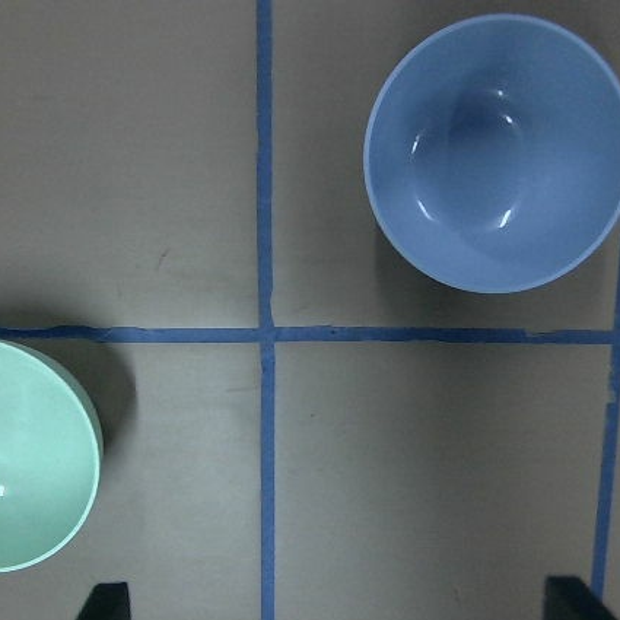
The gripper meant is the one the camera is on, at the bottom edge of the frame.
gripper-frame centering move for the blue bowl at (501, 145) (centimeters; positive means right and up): 12.5, 15.8
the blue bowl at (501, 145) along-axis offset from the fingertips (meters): 0.289
